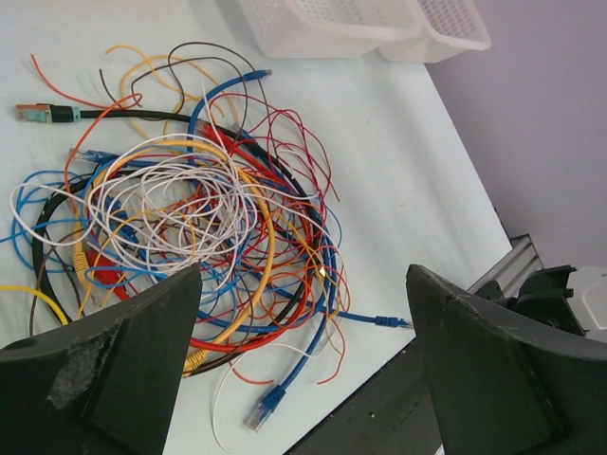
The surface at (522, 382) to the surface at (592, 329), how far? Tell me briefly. Best guess: 460 mm.
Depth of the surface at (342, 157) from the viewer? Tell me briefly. Looks like 502 mm.
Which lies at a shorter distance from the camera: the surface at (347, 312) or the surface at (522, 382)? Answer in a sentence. The surface at (522, 382) is nearer the lens.
